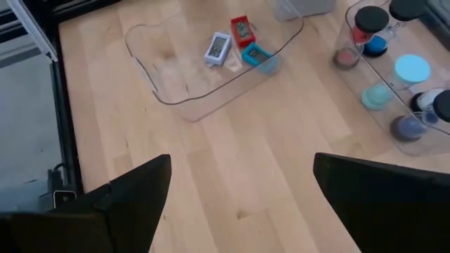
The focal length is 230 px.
Q: Move the end effector until it points at the cyan disc at column 411, row 69 — how far in each direction, sideways and vertical?
(A) right by 0.246 metres, up by 0.019 metres (B) left by 0.246 metres, up by 0.019 metres
A: A
Q: Looking at this frame, how far are the fingertips from the white tag at column 217, row 46?
(A) 0.223 metres (B) 0.668 metres (C) 0.386 metres (D) 1.158 metres
A: C
Q: How far is the cyan disc at column 411, row 69 beyond where the jaws currently end, along the gripper axis?
(A) 0.223 metres (B) 0.353 metres
A: A
